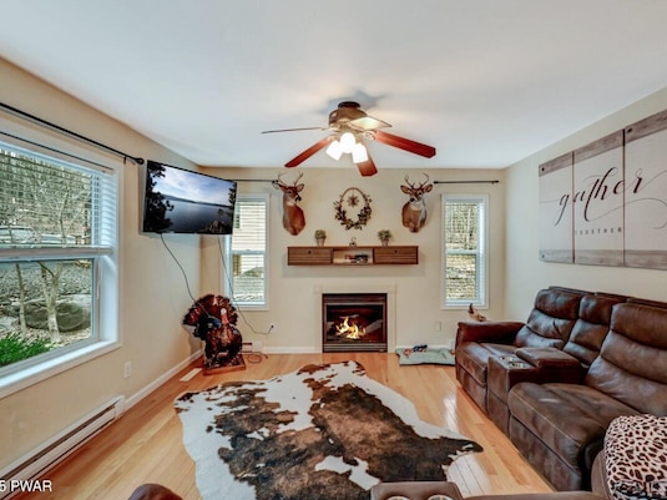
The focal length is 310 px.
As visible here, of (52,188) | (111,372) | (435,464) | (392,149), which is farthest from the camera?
(392,149)

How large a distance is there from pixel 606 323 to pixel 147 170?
13.8 feet

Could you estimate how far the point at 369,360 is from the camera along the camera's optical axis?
411 centimetres

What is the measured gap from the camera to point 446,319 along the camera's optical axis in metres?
4.40

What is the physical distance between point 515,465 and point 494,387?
56 cm

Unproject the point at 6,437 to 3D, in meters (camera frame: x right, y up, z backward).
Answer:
(-1.89, -1.09, -2.02)

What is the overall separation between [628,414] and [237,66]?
10.4ft

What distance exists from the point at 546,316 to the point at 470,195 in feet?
6.70

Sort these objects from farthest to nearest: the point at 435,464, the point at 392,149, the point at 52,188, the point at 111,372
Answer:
the point at 392,149, the point at 111,372, the point at 52,188, the point at 435,464

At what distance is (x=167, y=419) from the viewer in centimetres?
282

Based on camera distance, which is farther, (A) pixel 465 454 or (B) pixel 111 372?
(B) pixel 111 372

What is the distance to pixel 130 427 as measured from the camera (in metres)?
2.74

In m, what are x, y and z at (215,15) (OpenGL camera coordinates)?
(-0.56, 1.14, -1.55)

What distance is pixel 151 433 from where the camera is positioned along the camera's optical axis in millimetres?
2625

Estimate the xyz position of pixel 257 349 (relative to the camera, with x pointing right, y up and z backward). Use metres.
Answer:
(-1.03, -1.39, -4.51)

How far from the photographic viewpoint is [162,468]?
2198 mm

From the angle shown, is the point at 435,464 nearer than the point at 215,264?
Yes

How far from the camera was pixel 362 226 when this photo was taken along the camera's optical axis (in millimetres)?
4454

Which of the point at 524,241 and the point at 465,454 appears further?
the point at 524,241

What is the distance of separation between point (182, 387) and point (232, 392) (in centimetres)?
61

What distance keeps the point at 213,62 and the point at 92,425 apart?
277cm

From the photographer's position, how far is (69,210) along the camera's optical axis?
8.42 ft

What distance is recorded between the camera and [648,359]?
1.87 meters
